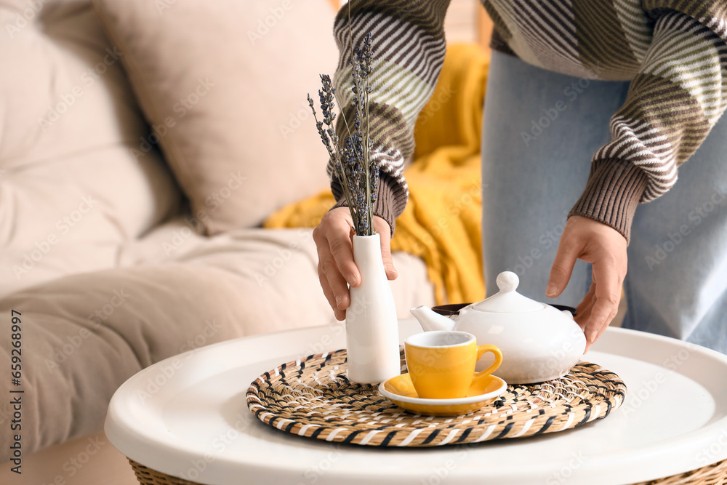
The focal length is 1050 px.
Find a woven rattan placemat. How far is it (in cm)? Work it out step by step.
Pixel: (390, 425)
Edge pixels: (247, 405), (619, 405)
Apparent size = 619 - 247 = 372 px
Actual size ≈ 36.1 cm
Distance from the camera = focal length * actual size / apparent size = 1050 * 36.1 / 372 = 101.9 cm
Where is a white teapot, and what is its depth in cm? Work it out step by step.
Pixel: (517, 332)
Edge pixels: (412, 309), (582, 354)
Apparent size = sqrt((582 - 412)^2 + (354 - 309)^2) = 176 px
Actual size ≈ 18.1 cm
Distance from the camera = focal length * actual size / apparent size = 1050 * 18.1 / 176 = 108.0 cm
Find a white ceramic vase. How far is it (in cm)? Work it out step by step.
Pixel: (371, 318)
Edge pixels: (368, 235), (374, 382)
Apparent size = sqrt((374 - 368)^2 + (382 - 235)^2) = 147 px
Actual size ≈ 15.2 cm
Distance from the camera = focal length * actual size / apparent size = 1050 * 15.2 / 147 = 108.6 cm
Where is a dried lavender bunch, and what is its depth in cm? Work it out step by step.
Pixel: (354, 142)
Edge pixels: (351, 43), (358, 235)
Apparent size = sqrt((358 - 351)^2 + (235 - 43)^2) = 192 px
Actual size ≈ 19.4 cm
Distance from the camera = focal length * actual size / apparent size = 1050 * 19.4 / 192 = 106.1 cm
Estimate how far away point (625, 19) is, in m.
1.257
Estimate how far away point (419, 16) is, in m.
1.310
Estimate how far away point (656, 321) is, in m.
1.501
